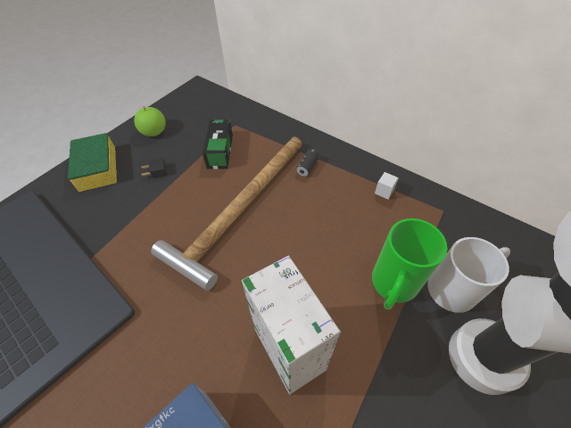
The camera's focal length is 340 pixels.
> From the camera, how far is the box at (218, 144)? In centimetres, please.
62.8
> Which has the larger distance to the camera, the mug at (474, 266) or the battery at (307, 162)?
battery
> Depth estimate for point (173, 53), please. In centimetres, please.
245.2
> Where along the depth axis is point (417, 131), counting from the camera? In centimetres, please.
69.9
